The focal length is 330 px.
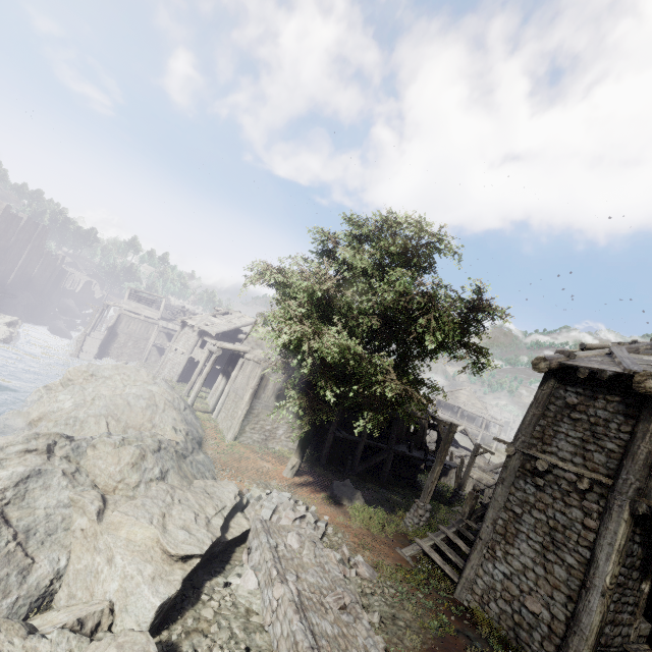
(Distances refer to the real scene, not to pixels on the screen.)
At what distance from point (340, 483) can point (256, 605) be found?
8874 mm

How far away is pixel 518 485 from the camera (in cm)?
968

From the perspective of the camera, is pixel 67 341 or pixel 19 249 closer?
pixel 67 341

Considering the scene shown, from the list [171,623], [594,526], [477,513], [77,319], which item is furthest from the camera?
[77,319]

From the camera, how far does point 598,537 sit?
25.3 feet

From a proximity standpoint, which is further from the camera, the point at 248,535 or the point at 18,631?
the point at 248,535

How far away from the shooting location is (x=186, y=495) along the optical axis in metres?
9.65

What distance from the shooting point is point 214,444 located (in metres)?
18.0

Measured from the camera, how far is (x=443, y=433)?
1443 cm

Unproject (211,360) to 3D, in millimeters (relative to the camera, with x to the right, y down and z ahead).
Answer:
(-8300, 2472, 23609)

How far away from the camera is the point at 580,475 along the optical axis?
28.2ft

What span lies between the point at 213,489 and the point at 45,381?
67.4 feet

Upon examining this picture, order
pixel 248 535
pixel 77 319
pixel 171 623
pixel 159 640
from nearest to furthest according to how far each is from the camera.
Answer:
pixel 159 640, pixel 171 623, pixel 248 535, pixel 77 319

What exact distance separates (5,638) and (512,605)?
417 inches

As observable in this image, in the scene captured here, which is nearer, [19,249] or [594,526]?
[594,526]

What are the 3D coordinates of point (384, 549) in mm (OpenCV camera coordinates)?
(2085, 7958, 11602)

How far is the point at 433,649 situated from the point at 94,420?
1386 centimetres

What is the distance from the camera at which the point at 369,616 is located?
8000 mm

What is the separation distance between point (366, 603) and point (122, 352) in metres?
45.4

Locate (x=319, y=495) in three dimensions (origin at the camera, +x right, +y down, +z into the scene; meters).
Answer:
(-0.31, 7.81, 15.02)

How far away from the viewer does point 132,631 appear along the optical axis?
5227 millimetres

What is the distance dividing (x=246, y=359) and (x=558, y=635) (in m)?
20.9

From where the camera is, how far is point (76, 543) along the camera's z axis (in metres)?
7.32
